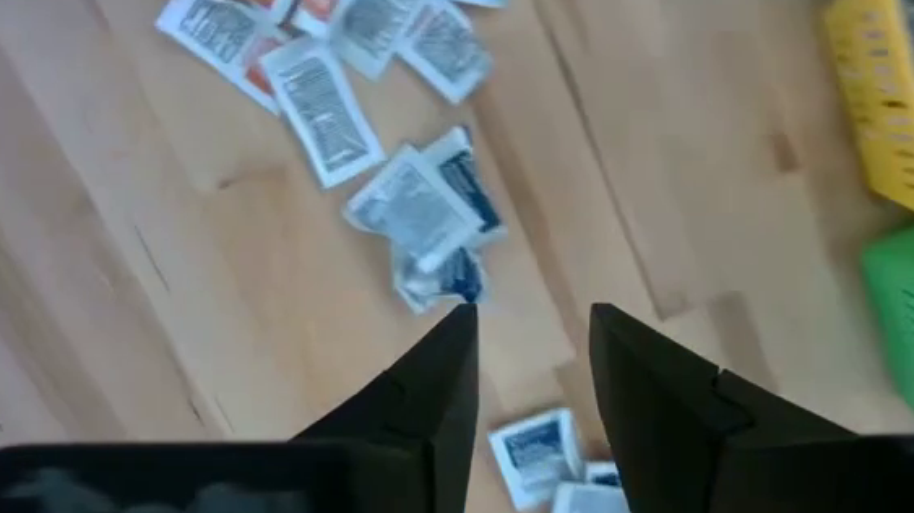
1. Is the yellow basket located at <896, 122> located right of the jaws in this frame? Return a boolean.
True
2. In comparison with the yellow basket located at <896, 122>, is the blue-printed packet located at <536, 447> positioned left or right in the photo?
Left.
3. If the gripper moves to the left, does it get farther from the white packet located at <301, 65>? Return a boolean.
False
4. As seen in this image, should the gripper go down or up to get clear of the blue-printed packet located at <536, 447>?
Up.
5. With the white packet located at <301, 65> as the reference, is the blue-printed packet located at <536, 447> down or up on screen?
Down.
